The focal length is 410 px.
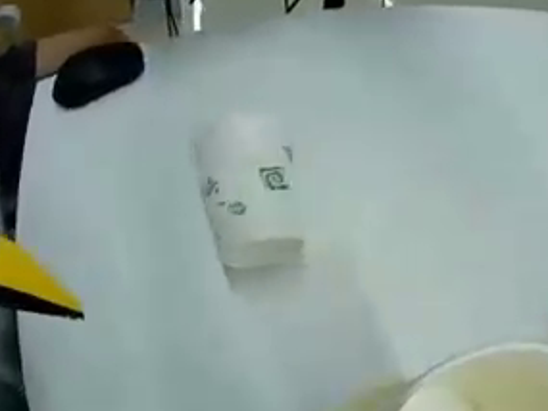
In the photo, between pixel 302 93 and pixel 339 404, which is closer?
pixel 339 404

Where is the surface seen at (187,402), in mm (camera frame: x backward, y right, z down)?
(-229, -59, 120)

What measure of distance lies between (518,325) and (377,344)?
0.109 m

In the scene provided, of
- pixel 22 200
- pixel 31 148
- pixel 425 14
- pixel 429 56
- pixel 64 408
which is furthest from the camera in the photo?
pixel 425 14

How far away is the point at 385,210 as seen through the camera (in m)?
0.298

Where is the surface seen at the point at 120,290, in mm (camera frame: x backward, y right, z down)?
(-269, -111, 58)

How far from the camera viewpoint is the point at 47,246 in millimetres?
289

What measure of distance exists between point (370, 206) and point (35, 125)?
1.110ft

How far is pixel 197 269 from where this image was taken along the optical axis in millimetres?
277

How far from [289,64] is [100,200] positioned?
8.64 inches

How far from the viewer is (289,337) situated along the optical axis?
250 millimetres

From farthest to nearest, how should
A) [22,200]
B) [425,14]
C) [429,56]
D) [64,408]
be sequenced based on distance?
[425,14] > [429,56] > [22,200] > [64,408]

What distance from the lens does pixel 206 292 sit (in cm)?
26.7

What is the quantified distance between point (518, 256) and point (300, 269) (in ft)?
0.564

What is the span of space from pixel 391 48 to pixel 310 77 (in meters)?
0.107

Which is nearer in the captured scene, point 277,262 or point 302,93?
point 277,262

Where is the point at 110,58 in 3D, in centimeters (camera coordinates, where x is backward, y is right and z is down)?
(-37.1, -17.2, -14.8)

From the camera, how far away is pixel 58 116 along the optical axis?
36.4 cm

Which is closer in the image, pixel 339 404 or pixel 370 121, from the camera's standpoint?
pixel 339 404

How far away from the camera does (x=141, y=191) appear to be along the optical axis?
313 millimetres

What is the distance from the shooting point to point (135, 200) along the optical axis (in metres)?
0.308

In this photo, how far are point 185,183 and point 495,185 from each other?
258 mm

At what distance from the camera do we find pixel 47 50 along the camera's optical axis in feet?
2.554
